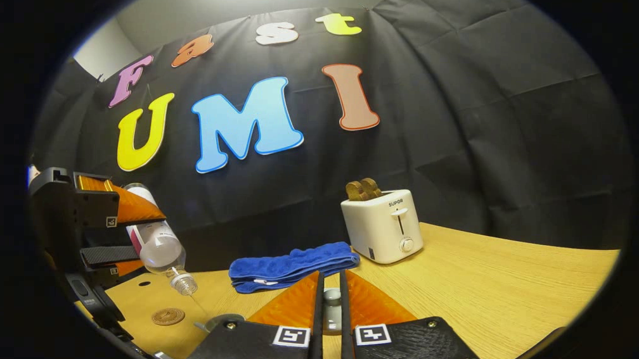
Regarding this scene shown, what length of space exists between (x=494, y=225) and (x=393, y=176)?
415mm

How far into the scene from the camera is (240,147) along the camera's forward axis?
25.62 inches

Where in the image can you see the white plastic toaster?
[383, 226]

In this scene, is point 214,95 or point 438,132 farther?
point 214,95

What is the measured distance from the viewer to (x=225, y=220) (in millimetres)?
619

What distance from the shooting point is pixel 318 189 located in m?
0.670

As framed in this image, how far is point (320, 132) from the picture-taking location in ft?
2.259

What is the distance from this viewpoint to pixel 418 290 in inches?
10.17

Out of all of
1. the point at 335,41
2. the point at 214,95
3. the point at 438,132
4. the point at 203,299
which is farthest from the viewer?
the point at 335,41

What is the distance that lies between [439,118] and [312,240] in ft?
2.144

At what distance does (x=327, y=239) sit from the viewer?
0.656 metres

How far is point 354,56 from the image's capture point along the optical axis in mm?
768

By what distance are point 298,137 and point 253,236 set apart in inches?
16.08

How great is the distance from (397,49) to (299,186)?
2.685 ft

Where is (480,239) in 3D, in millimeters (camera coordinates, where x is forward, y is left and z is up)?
(338, -368, -155)

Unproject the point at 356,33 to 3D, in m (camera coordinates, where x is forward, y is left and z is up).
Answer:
(0.802, -0.182, 0.887)

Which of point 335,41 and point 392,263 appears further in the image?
point 335,41

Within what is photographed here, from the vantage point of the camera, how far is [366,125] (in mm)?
719

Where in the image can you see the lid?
(332, 309)
